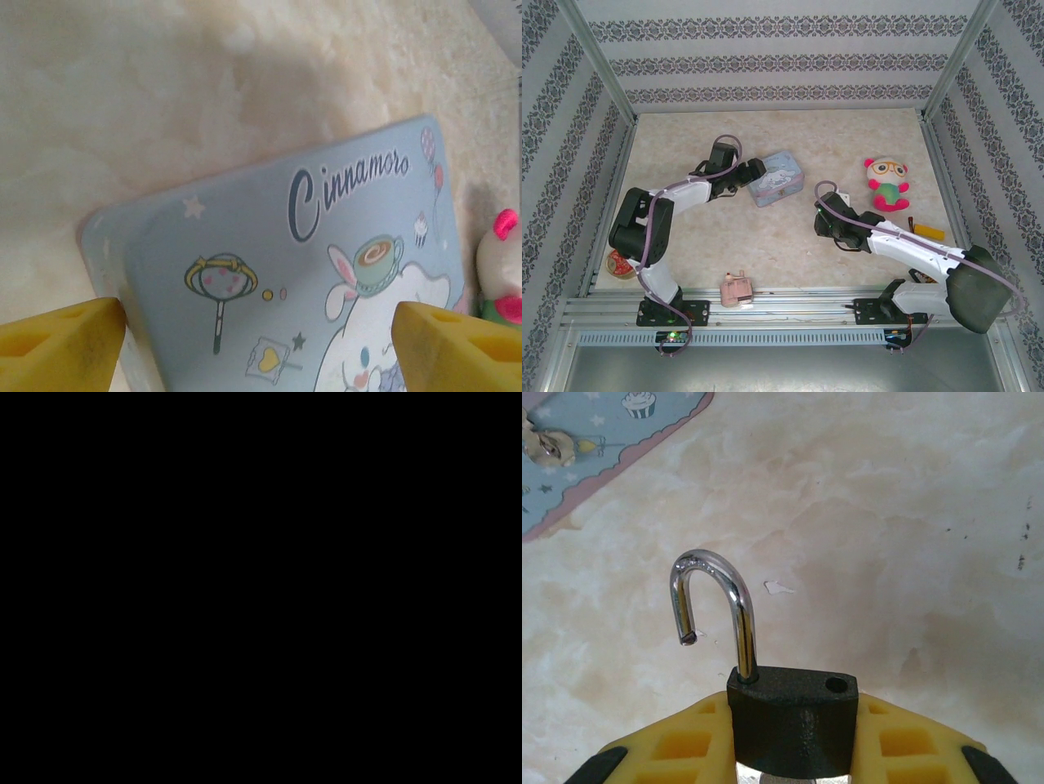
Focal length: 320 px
Tell me the distance from the camera to pixel (x=777, y=472). In centimetres, please. A rough figure will do. Digits only.
17
What's the distance from my viewpoint to pixel (x=716, y=700) in centimetres? A rough figure will do. Digits only.
8
For this image, determine the depth of the padlock at (x=793, y=714). In centimetres, please. A rough figure will do. Digits only.
8
